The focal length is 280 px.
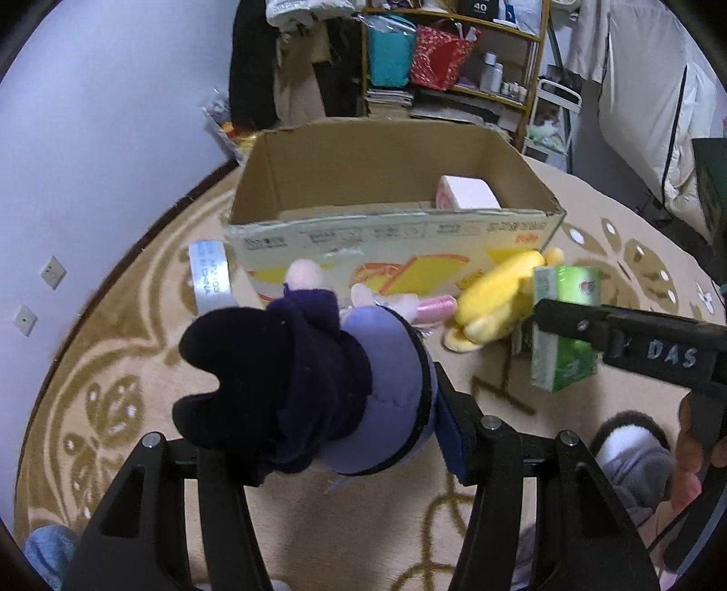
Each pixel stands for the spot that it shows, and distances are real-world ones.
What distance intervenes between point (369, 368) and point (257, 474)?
4.6cm

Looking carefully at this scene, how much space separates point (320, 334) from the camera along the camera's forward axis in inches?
2.88

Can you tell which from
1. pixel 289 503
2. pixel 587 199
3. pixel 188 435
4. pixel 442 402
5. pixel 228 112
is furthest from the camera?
pixel 228 112

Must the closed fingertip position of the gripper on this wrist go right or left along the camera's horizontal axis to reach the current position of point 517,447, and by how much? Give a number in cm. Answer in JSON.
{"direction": "right", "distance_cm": 4.6}

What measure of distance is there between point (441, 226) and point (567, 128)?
1396 millimetres

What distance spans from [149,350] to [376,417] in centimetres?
26.9

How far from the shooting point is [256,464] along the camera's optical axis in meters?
0.064

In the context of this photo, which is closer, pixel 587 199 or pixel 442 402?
pixel 442 402

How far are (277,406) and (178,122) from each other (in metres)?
1.236

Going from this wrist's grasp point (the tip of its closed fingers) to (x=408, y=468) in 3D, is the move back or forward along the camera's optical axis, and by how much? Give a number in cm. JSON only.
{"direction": "forward", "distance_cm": 4.1}

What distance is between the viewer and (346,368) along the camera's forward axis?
0.076 m

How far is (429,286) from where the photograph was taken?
0.231 m

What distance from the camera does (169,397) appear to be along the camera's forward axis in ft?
0.611

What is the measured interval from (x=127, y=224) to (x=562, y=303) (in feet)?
4.040

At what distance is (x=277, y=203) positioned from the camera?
0.300 metres

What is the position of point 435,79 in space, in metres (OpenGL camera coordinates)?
(0.281, 0.806, -0.779)

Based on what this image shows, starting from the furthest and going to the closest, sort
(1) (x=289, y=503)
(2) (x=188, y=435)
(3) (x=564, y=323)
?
(1) (x=289, y=503) > (3) (x=564, y=323) > (2) (x=188, y=435)

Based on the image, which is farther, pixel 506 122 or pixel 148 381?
pixel 506 122

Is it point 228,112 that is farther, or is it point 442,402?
point 228,112

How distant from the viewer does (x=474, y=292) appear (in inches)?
7.53

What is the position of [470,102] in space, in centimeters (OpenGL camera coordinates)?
(45.6, 80.3, -88.8)

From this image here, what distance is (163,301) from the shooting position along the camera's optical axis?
260mm

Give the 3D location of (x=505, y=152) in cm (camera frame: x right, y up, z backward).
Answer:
(14.7, 14.5, -22.8)

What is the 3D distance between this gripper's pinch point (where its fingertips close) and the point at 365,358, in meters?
0.051

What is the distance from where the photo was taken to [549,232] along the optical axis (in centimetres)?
18.6

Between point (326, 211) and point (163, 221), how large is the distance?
3.369 feet

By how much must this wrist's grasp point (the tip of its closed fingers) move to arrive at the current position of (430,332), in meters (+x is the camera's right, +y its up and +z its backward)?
(0.061, 0.005, -0.103)
